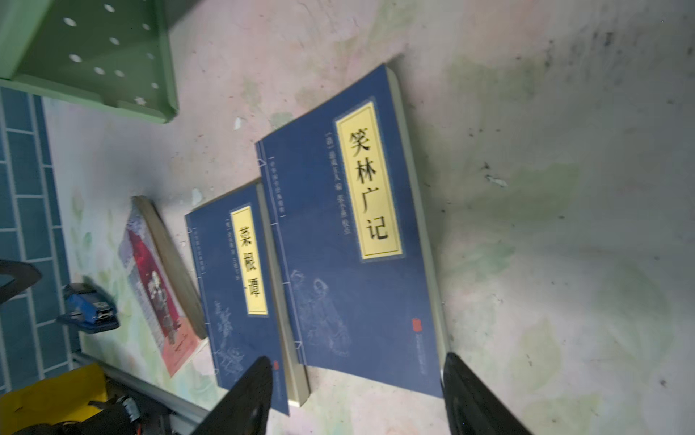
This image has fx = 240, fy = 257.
viewer distance to the point at (405,350) (inches): 6.3
camera-to-point at (620,331) distance (inches): 4.8
depth to the point at (507,374) (inches): 5.8
the point at (128,147) distance from lens (inches): 13.5
